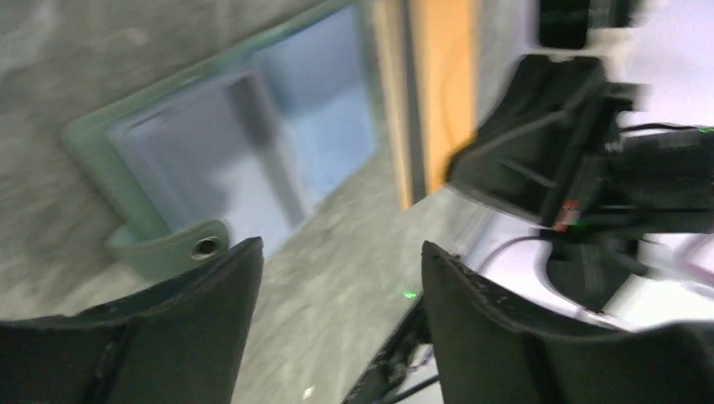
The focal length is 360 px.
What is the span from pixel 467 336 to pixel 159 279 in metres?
0.11

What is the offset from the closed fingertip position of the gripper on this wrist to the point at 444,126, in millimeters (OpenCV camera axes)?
(45, -52, 11)

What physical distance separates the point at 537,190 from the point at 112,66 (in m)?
0.21

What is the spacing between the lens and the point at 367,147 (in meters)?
0.26

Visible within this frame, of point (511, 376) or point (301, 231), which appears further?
point (301, 231)

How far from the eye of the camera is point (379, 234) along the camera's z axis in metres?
0.32

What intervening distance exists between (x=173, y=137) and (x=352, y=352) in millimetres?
273

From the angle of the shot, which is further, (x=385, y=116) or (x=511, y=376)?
(x=385, y=116)

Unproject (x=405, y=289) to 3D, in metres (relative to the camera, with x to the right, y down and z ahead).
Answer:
(0.056, 0.096, 0.412)

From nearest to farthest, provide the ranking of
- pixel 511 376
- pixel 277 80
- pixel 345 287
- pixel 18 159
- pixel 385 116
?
pixel 511 376
pixel 18 159
pixel 277 80
pixel 385 116
pixel 345 287

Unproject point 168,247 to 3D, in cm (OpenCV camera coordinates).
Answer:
(-6.7, 1.5, 12.9)

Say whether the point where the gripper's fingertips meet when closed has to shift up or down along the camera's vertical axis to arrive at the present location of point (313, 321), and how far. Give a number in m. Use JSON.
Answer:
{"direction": "down", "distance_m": 0.071}

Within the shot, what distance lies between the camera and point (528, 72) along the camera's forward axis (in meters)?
0.22

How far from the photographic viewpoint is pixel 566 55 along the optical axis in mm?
242

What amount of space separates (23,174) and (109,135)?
0.088 ft

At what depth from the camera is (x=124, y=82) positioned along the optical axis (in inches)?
4.96

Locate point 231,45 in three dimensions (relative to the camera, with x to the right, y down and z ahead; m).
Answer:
(-0.053, -0.068, 0.155)

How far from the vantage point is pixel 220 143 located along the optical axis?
0.15 metres

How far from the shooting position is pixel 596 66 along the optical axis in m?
0.20

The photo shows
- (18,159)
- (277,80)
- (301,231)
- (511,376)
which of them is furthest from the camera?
(301,231)

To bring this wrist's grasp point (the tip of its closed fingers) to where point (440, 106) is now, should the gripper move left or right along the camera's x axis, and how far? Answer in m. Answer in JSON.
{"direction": "right", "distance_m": 0.042}

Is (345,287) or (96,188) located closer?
(96,188)

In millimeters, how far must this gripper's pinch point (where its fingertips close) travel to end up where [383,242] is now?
186

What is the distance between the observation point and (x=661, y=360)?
0.04 meters

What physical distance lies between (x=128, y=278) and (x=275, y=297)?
0.312 feet

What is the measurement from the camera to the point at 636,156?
251 millimetres

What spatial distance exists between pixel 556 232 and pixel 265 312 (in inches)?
9.19
